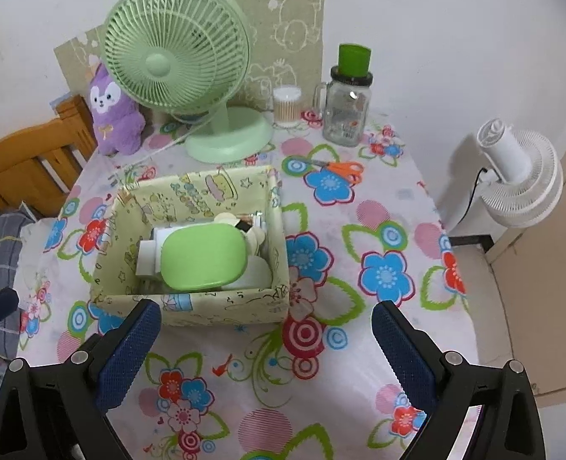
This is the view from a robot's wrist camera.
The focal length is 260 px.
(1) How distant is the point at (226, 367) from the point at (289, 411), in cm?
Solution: approximately 8.6 centimetres
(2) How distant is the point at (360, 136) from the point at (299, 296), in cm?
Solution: approximately 30.6 centimetres
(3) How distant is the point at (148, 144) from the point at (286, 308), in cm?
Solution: approximately 46.3 centimetres
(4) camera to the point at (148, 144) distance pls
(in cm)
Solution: approximately 48.6 centimetres
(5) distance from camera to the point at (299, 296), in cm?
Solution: approximately 30.4 centimetres
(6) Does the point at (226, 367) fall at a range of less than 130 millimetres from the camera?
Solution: no
